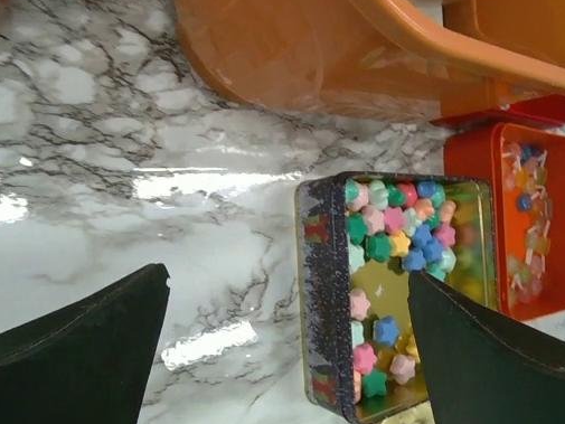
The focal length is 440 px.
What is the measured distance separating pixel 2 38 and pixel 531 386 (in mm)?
275

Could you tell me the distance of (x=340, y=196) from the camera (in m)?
0.284

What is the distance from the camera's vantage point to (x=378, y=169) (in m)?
0.376

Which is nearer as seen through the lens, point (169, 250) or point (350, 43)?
point (350, 43)

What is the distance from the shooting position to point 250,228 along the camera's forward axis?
0.999 ft

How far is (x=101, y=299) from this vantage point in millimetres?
115

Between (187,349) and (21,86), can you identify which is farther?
(187,349)

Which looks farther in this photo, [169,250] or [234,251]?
[234,251]

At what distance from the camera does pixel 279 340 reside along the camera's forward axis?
31.1cm

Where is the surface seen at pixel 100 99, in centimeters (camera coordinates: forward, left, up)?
(25.8, 10.5, 6.5)

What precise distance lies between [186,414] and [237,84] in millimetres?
205

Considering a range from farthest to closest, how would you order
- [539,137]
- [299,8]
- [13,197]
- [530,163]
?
1. [530,163]
2. [539,137]
3. [13,197]
4. [299,8]

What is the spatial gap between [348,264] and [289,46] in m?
0.138

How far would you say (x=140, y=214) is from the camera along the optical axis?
0.266 metres

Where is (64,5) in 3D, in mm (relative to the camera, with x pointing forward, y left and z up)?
(251, 121, 115)

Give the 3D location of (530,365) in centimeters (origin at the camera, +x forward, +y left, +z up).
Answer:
(6.8, -4.1, -2.5)

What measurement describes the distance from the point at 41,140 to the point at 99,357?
176 mm

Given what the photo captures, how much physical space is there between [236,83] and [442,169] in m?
0.249

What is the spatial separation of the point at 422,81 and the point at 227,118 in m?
0.133

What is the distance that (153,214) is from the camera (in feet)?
0.885

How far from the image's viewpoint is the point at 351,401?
275mm

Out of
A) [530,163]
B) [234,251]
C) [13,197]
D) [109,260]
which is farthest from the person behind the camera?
[530,163]

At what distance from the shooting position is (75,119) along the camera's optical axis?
0.250 m
